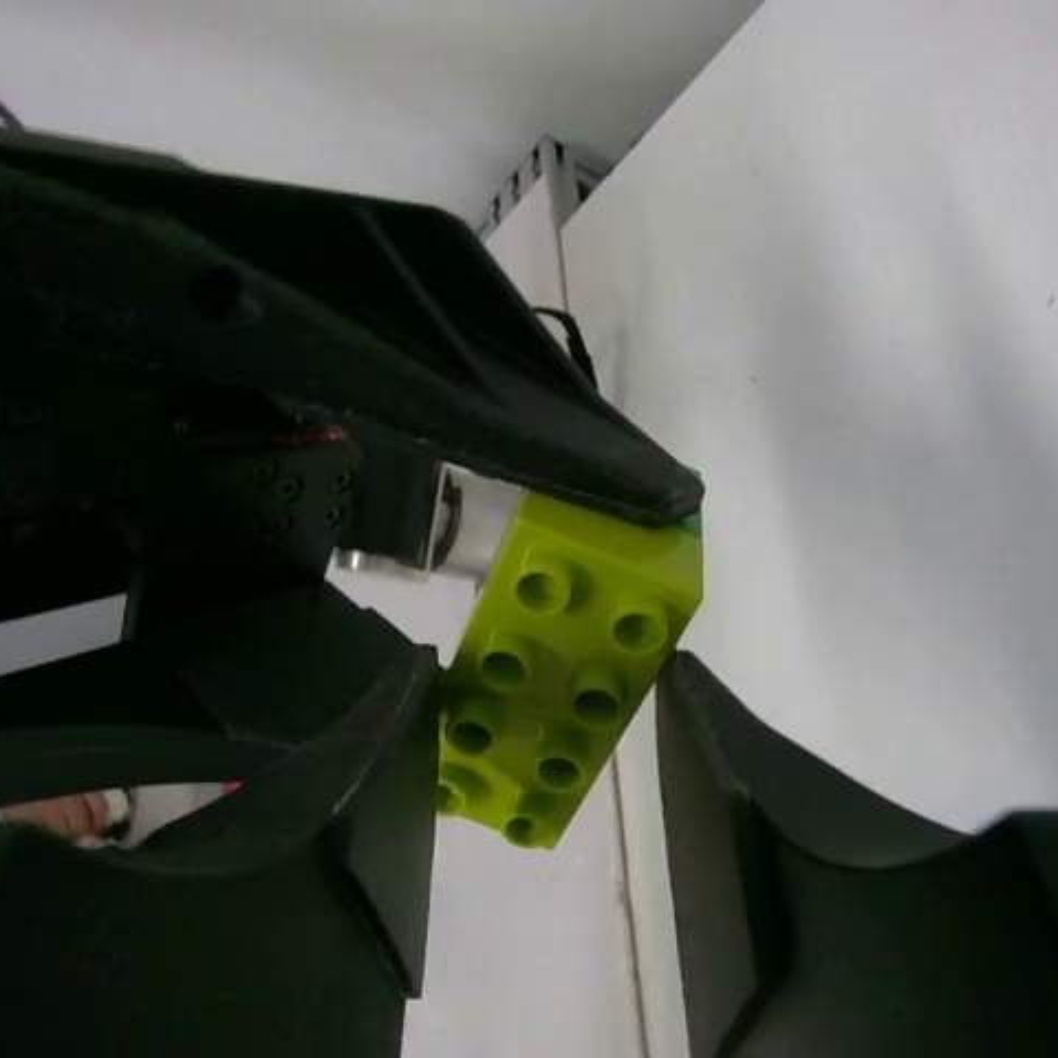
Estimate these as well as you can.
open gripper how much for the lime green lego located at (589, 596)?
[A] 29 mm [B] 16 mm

A

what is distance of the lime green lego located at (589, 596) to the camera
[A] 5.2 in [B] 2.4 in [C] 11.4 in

A

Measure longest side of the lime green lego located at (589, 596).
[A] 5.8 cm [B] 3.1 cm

A

